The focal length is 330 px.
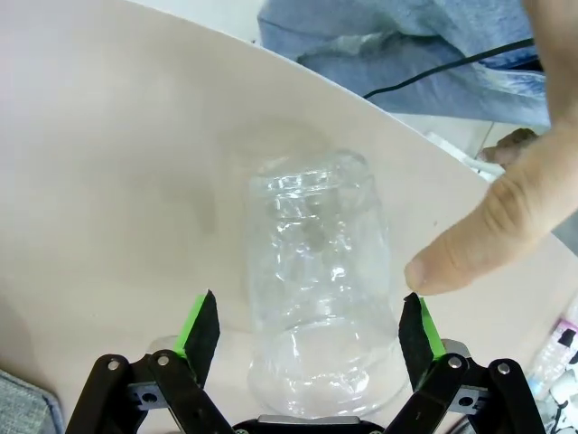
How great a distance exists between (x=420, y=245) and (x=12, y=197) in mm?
255

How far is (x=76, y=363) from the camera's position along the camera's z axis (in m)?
0.170

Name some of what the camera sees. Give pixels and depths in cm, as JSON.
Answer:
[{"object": "cup", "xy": [315, 297], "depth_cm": 20.0}]

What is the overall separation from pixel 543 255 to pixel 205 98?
1.134 ft

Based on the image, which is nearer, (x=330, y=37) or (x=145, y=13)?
(x=145, y=13)

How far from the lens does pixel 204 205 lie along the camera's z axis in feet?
0.539

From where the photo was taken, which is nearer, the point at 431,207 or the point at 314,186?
the point at 314,186

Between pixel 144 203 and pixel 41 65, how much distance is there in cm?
9.5

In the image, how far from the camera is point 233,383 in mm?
209

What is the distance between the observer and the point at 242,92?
15.1 cm

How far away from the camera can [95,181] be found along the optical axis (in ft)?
0.471

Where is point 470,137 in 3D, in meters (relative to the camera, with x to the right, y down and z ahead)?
(0.613, -0.290, 0.999)

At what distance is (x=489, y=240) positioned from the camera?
0.099 meters

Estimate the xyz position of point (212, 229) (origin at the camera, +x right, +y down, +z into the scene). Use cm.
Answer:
(-4.3, 0.4, 17.0)

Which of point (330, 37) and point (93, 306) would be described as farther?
point (330, 37)

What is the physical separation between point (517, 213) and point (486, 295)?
212mm

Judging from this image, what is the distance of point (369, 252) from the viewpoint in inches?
7.98

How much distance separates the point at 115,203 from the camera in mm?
150
